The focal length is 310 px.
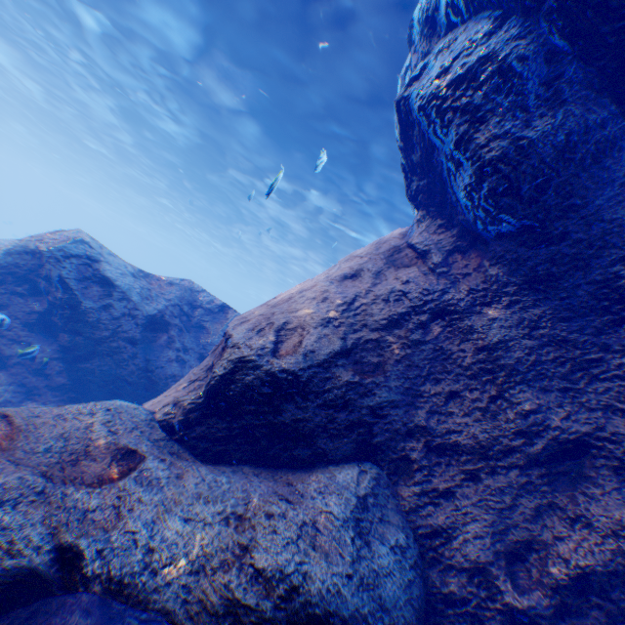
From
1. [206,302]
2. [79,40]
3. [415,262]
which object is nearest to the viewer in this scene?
[415,262]

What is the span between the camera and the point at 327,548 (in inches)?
113

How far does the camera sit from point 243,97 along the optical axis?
11703mm

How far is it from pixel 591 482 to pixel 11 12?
24682mm

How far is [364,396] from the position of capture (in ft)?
12.6

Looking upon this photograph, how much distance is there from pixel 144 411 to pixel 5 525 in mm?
1705

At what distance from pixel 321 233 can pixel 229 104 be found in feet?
29.5

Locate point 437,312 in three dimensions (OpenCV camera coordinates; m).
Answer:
(1.67, 0.01, 4.18)

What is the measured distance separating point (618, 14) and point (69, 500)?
6.47m

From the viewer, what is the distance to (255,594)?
2.54 meters

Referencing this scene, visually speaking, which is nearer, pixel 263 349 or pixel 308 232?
pixel 263 349

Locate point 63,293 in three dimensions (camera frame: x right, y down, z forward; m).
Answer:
(-4.95, -0.38, 6.22)

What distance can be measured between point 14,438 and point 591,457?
6026 mm

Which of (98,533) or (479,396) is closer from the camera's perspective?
(98,533)

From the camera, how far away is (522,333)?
377cm

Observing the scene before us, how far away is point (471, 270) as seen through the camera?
13.8 feet

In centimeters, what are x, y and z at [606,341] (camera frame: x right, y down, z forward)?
(320, 31, 340)

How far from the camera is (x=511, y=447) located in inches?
138

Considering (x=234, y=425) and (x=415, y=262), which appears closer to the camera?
(x=234, y=425)

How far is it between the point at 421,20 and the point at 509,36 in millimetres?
2030

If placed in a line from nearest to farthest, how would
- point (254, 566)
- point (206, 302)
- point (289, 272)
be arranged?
point (254, 566)
point (206, 302)
point (289, 272)

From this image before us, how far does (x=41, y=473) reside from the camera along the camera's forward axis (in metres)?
3.05

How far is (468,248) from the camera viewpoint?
436 cm
